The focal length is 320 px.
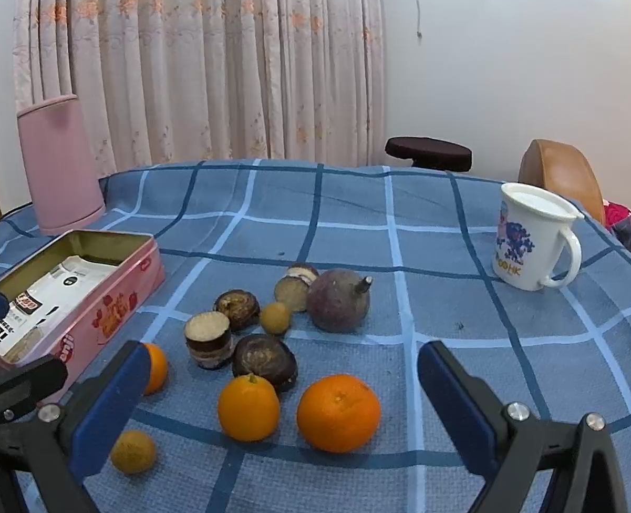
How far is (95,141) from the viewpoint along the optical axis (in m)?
0.902

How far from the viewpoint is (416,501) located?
0.130 meters

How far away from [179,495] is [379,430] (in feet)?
0.404

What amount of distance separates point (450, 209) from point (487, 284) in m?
0.146

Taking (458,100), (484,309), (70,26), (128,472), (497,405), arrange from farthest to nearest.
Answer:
(458,100) > (70,26) > (484,309) > (128,472) > (497,405)

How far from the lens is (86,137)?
421mm

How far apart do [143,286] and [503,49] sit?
262.5cm

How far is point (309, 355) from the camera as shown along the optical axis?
232 mm

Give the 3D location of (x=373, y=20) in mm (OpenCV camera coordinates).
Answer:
(495, -1781, 1940)

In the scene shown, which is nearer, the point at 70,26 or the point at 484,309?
the point at 484,309

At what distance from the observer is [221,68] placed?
1.227m

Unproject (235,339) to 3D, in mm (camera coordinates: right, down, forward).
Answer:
(-62, 65, 241)

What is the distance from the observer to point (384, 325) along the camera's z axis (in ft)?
0.849

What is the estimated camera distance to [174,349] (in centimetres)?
22.7

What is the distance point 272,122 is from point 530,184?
1336 millimetres

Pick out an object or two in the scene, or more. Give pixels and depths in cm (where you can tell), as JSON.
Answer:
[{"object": "white mug", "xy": [534, 245], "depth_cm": 27.5}, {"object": "open pink tin box", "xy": [72, 298]}, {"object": "small yellow fruit", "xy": [133, 450], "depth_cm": 13.0}, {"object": "pink cylinder", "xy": [59, 164], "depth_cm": 37.5}]

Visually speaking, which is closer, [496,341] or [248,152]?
[496,341]

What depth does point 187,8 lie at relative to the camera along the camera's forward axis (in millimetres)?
975
